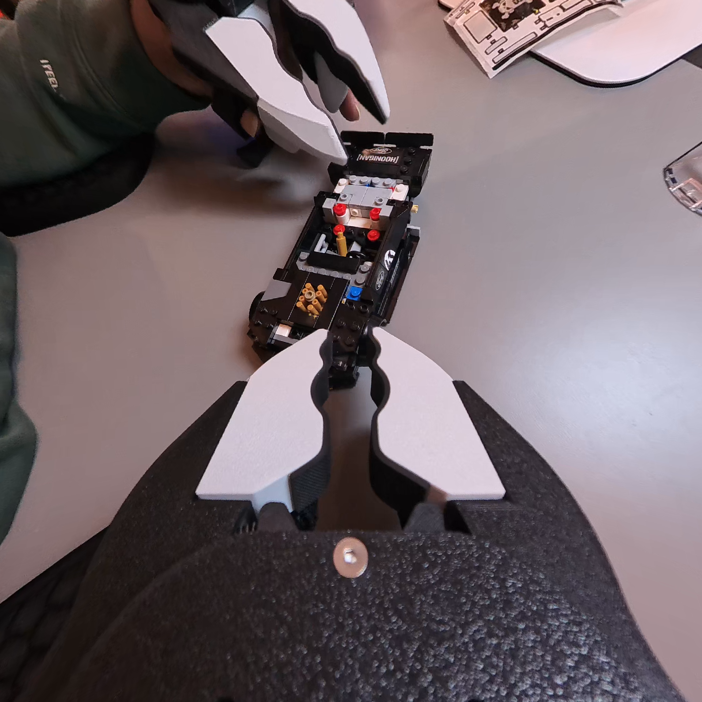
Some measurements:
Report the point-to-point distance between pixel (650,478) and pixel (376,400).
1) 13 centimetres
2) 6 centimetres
1) 13 centimetres
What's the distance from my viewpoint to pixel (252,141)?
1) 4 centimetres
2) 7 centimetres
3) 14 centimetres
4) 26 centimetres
4) 26 centimetres
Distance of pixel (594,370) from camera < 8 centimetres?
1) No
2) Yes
1) No
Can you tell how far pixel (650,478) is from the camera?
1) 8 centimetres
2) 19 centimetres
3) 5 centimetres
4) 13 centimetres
4) 13 centimetres
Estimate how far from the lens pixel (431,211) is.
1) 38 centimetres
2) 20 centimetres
2) 20 centimetres
